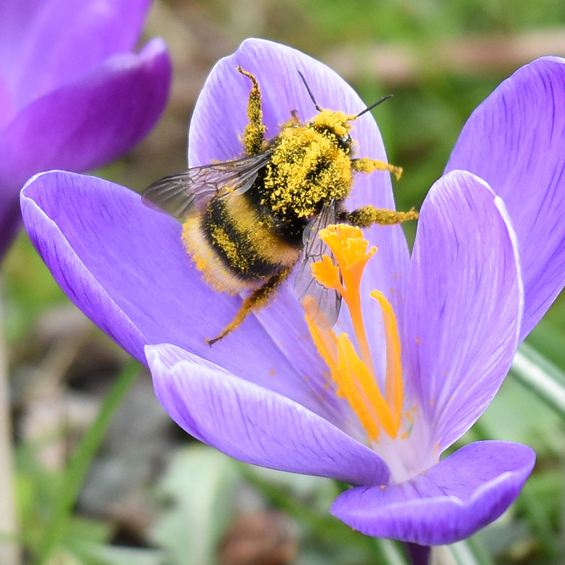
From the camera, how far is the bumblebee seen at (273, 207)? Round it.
I'd estimate 0.11 m.

